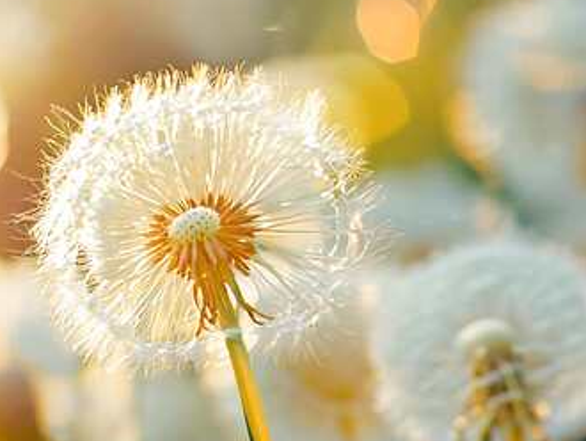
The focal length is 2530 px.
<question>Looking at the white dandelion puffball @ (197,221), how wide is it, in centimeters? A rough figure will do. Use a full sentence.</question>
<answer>The physical width of the white dandelion puffball @ (197,221) comes out to 5 centimeters.</answer>
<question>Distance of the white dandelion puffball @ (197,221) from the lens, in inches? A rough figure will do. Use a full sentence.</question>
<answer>The depth of the white dandelion puffball @ (197,221) is 14 inches.</answer>
